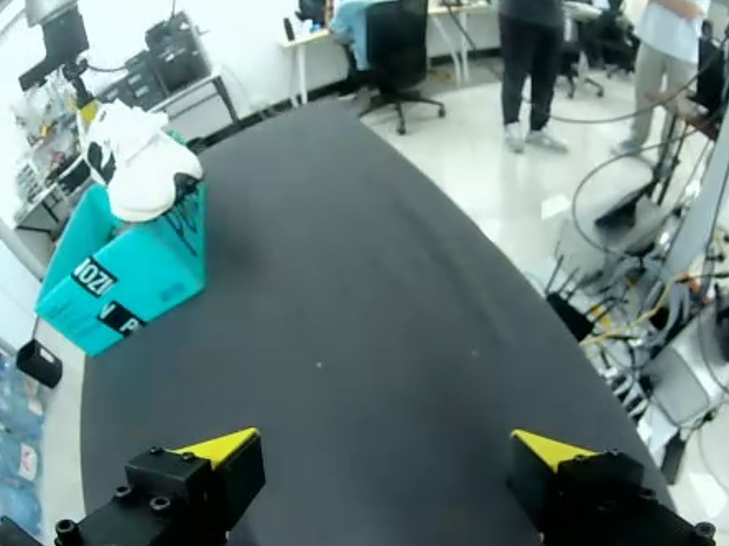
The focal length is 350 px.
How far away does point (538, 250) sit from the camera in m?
1.36

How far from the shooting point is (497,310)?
37.5cm

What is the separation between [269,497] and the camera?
11.38 inches

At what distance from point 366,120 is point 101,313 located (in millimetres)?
2426

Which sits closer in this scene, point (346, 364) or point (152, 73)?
point (346, 364)

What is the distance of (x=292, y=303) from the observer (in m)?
0.45

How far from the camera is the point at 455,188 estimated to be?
68.80 inches

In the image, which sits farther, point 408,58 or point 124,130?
point 408,58

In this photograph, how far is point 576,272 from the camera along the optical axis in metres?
1.00

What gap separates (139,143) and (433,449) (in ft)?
1.45

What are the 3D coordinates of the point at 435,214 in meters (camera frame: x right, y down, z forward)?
(0.103, -0.087, 0.499)

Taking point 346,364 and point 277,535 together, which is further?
point 346,364

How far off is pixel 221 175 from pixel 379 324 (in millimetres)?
594

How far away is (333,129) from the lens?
782mm

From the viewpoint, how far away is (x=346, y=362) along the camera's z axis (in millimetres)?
375

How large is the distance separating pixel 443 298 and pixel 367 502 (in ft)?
0.79

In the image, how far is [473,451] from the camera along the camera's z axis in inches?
11.08

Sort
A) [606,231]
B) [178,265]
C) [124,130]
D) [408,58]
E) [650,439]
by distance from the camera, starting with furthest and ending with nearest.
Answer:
[408,58] → [606,231] → [650,439] → [178,265] → [124,130]

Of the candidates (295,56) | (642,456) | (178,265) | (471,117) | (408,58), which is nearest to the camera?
(642,456)

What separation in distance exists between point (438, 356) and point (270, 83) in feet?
10.33

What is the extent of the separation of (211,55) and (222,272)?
284.9 centimetres

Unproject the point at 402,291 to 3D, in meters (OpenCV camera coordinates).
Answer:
(0.046, 0.023, 0.421)

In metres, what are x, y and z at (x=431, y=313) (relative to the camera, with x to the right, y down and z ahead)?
(0.077, 0.046, 0.392)
